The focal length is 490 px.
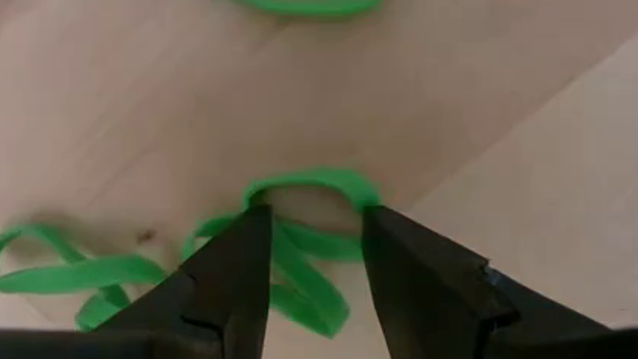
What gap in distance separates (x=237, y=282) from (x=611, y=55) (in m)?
0.084

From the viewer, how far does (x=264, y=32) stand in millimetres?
95

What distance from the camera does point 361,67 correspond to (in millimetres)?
98

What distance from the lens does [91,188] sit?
0.341 feet

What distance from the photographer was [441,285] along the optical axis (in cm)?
7.3

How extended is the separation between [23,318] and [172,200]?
4.9cm

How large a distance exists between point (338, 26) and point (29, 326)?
10.1cm

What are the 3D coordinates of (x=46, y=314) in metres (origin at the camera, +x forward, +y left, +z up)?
(0.114, 0.066, -0.032)

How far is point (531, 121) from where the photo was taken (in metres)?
0.103

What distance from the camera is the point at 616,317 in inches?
4.68

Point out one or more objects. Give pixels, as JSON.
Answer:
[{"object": "green rubber band", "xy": [306, 193]}]

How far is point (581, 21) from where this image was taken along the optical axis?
0.098 meters

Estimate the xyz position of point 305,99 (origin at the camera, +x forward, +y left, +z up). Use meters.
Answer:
(0.100, 0.003, 0.016)

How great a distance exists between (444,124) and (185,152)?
0.178ft

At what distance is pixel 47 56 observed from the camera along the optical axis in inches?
3.72
